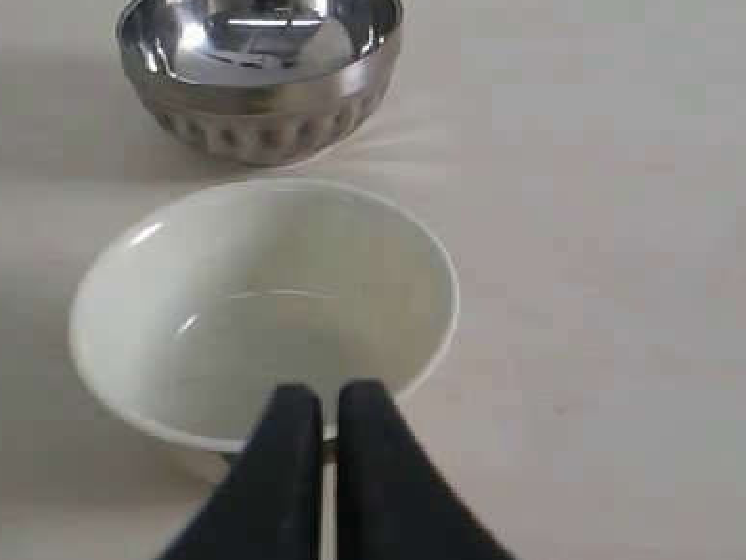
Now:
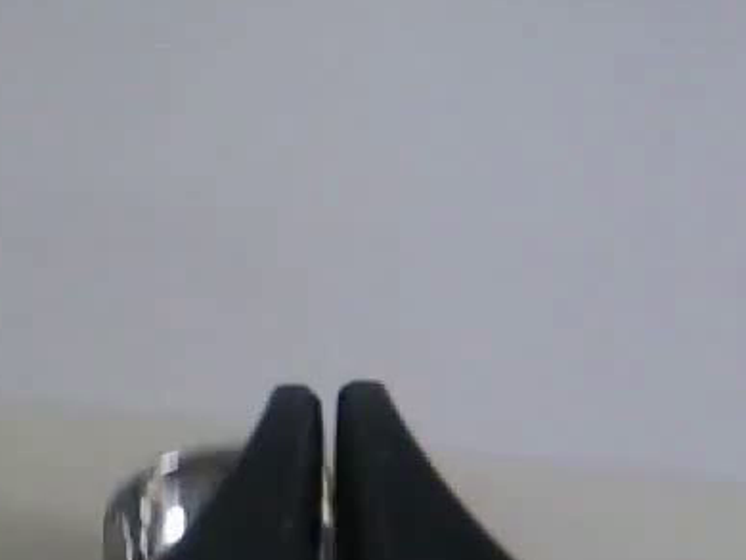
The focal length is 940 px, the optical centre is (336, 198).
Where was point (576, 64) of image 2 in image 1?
out of view
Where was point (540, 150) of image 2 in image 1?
out of view
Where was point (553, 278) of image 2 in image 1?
out of view
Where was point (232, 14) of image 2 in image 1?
out of view
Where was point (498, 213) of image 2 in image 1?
out of view
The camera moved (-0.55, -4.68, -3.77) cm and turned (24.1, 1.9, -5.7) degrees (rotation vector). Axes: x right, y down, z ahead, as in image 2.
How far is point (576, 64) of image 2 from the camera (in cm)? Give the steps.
Match in image 1: out of view, so can't triangulate
Depth ≈ 62.2 cm
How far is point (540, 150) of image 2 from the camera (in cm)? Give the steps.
Match in image 1: out of view, so can't triangulate
Depth ≈ 64.2 cm
